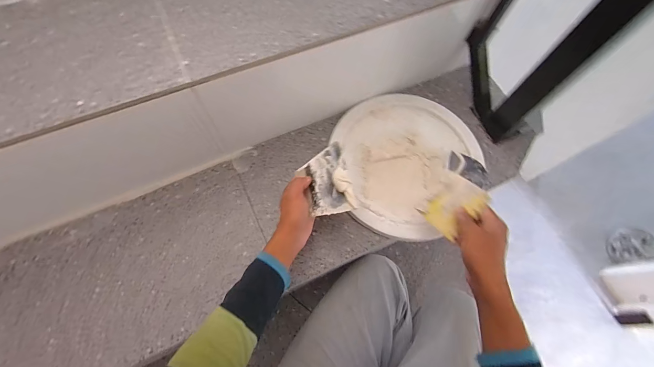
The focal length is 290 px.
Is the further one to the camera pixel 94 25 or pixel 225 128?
pixel 225 128

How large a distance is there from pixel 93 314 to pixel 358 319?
43.2 centimetres

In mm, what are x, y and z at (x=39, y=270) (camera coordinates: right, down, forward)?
(-475, 143, 484)

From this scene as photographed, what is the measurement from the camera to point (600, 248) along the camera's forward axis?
6.372 feet

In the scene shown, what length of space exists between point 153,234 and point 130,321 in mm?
138

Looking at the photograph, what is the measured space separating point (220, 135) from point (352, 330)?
0.481m

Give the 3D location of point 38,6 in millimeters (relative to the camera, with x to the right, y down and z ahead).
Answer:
(-399, -246, 405)

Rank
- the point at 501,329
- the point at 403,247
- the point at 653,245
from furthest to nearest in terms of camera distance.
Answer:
1. the point at 653,245
2. the point at 403,247
3. the point at 501,329

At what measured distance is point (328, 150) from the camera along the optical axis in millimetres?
464

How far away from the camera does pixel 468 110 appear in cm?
64.0

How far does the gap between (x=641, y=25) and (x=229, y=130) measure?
2575 mm

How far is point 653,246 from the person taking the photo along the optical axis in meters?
1.775

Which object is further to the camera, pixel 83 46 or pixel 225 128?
pixel 225 128

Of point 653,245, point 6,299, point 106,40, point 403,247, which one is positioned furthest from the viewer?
point 653,245

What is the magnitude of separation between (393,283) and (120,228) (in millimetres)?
501

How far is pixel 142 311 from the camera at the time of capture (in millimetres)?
470

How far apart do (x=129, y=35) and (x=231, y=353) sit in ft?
1.420

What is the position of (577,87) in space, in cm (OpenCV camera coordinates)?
(172.7, -66.5, 202.4)

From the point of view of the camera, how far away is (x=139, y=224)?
51.7 centimetres

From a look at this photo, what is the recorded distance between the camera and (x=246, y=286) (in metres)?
0.395

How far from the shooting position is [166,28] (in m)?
0.400

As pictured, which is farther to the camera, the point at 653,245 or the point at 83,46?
the point at 653,245

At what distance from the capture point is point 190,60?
0.387 metres
